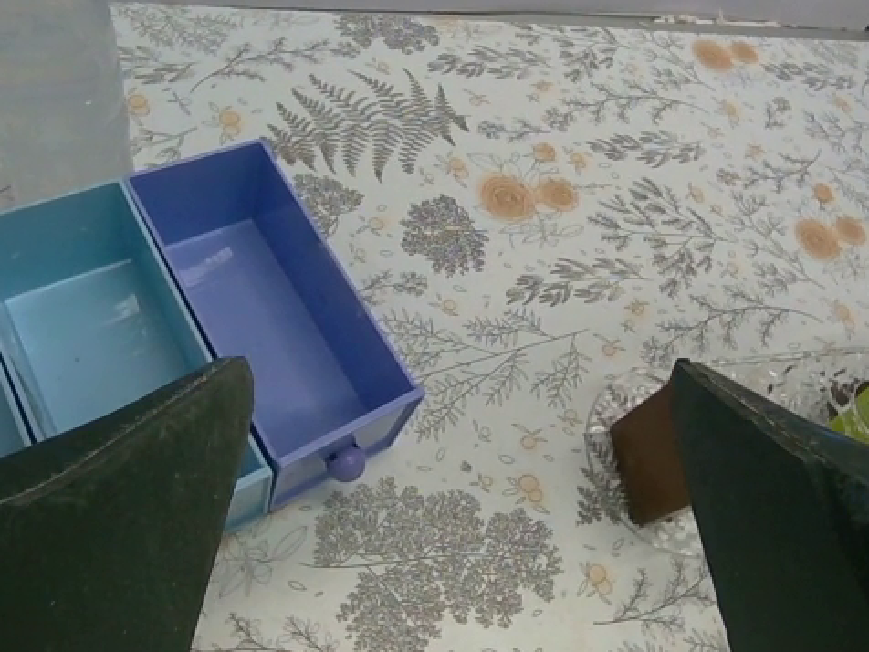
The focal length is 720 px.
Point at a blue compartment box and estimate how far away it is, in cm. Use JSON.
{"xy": [272, 302], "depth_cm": 41.0}
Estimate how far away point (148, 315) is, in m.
0.388
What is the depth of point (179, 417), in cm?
11.3
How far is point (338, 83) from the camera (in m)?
0.516
